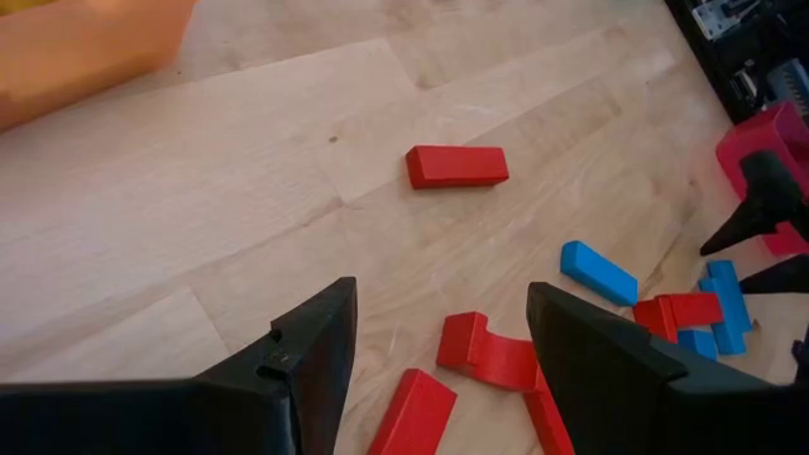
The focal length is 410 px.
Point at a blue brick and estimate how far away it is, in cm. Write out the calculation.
Pixel: (695, 340)
Edges: (678, 332), (716, 348)
Apparent span = sqrt((716 - 678)^2 + (348 - 332)^2) = 41 px
Actual span: about 3.3 cm
Distance = focal length * actual span / apparent span = 410 * 3.3 / 41 = 33.0 cm
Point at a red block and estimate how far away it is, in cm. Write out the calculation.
Pixel: (445, 166)
Edges: (456, 147), (458, 186)
Apparent span = sqrt((458 - 456)^2 + (186 - 147)^2) = 39 px
Actual span: about 2.7 cm
Distance = focal length * actual span / apparent span = 410 * 2.7 / 39 = 28.4 cm
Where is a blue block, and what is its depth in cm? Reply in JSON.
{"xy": [585, 266], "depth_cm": 31.6}
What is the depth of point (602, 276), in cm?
32.3
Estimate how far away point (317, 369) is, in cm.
7.1
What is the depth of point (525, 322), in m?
0.287
